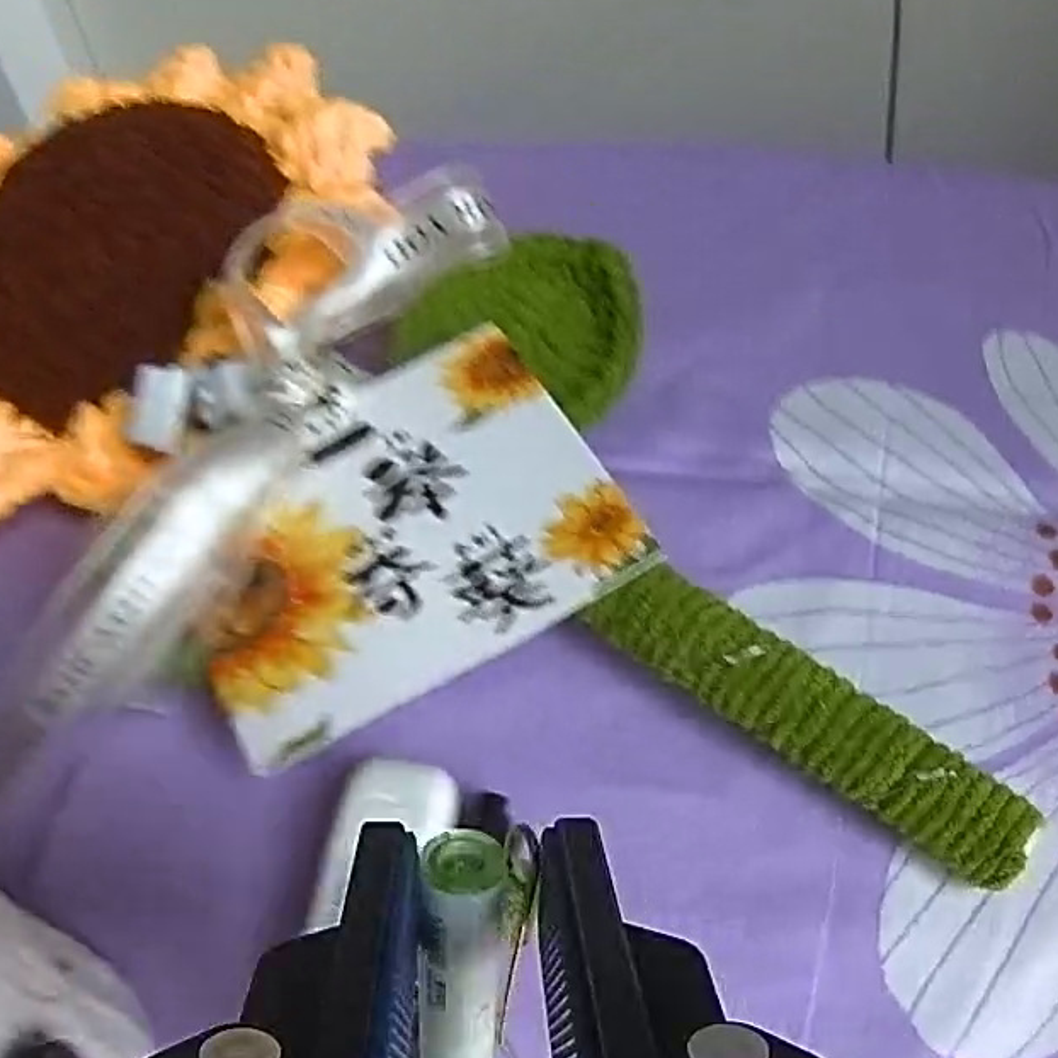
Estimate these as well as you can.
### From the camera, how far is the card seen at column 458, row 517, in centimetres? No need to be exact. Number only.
26

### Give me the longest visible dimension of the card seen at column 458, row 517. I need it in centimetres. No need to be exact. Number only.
11

